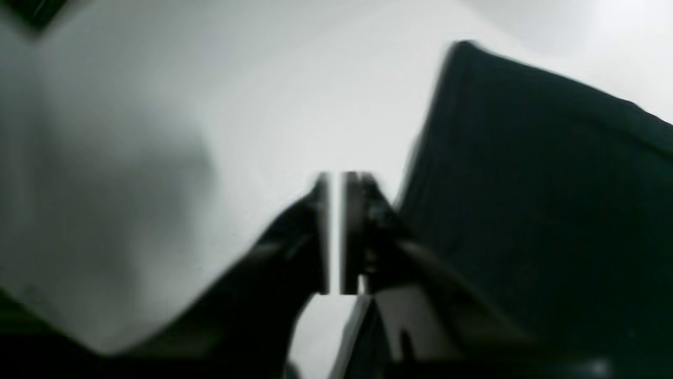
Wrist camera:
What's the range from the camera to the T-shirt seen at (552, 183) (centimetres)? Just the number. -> 25.8
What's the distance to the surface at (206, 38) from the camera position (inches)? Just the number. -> 10.5
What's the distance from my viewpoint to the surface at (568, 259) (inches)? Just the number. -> 9.6
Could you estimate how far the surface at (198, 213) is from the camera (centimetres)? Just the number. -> 23.1
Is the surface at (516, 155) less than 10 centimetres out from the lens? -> no
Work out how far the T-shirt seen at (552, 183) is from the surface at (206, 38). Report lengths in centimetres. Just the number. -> 34.6
